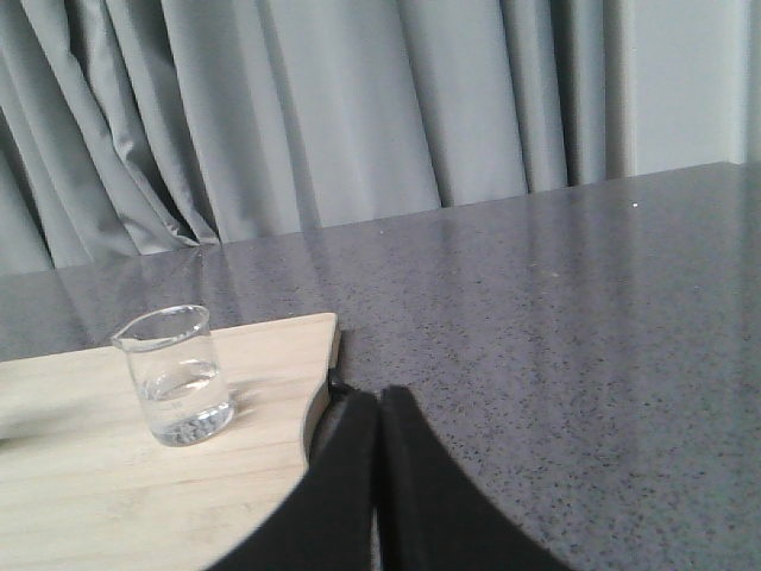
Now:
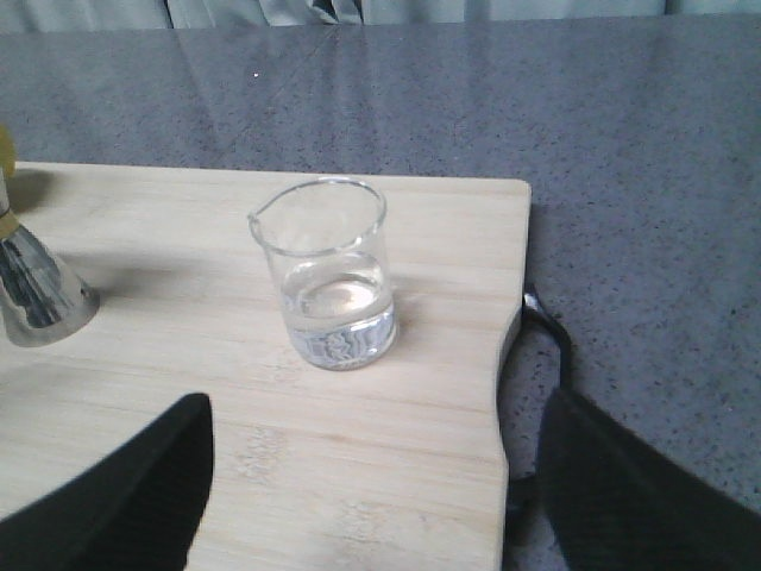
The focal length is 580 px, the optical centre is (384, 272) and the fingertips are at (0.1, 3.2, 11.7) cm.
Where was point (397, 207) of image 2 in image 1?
[240, 343]
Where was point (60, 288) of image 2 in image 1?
out of view
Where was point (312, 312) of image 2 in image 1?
[164, 400]
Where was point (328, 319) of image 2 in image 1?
[176, 403]
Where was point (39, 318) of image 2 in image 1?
out of view
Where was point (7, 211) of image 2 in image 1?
out of view
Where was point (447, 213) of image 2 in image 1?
[276, 340]
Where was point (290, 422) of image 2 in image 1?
[151, 482]
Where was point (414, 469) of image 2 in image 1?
[242, 483]
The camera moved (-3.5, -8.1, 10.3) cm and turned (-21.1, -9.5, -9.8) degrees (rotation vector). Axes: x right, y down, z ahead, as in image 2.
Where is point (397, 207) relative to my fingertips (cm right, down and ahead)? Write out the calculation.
In image 1: (240, 343)
Lens distortion: small
With the camera's turn undone = (240, 343) rotated by (21.1, 9.5, 9.8) degrees = (345, 110)
Parallax in y = 110 - 207 = -97 px
Pixels from centre = 110 - 272 = -162 px
Depth = (focal length * move down - pixels from centre * move ahead) / parallax = (580 * (-8.1) - (-162) * 10.3) / (-97) = (-4698 - (-1668.6)) / (-97) = -3029.4 / (-97) = 31.2 cm
Right of the camera = (x - centre x) * depth / focal length = (397 - 384) * 31.2 / 580 = 0.7 cm
Down from the camera = (y - centre y) * depth / focal length = (207 - 272) * 31.2 / 580 = -3.5 cm
Offset = (right, down, depth) - fingertips = (0.7, -3.5, 31.2) - (0.1, 3.2, 11.7) = (0.6, -6.7, 19.5) cm
If I closed now, would that point be between the fingertips? no
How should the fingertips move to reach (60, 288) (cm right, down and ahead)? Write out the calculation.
In image 1: out of view, so can't triangulate
Depth: about 25.8 cm
Right of the camera = (x - centre x) * depth / focal length = (60 - 384) * 25.8 / 580 = -14.4 cm
Down from the camera = (y - centre y) * depth / focal length = (288 - 272) * 25.8 / 580 = 0.7 cm
Offset = (right, down, depth) - fingertips = (-14.4, 0.7, 25.8) - (0.1, 3.2, 11.7) = (-14.5, -2.5, 14.1) cm
If I closed now, would that point be between the fingertips? no
